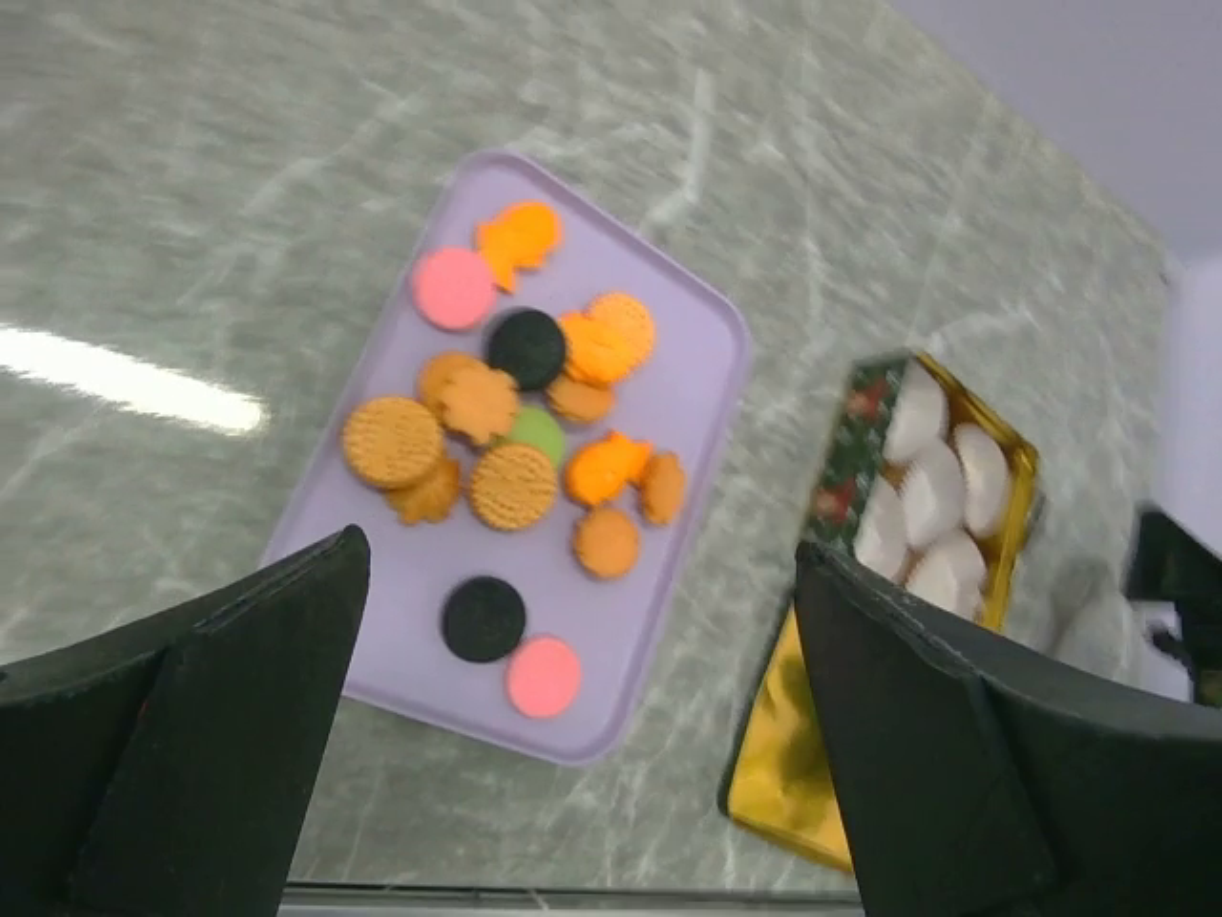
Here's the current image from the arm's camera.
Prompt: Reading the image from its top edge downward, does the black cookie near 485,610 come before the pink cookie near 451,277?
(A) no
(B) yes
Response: (A)

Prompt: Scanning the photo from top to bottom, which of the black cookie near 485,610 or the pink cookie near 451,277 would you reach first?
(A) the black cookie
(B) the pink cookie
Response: (B)

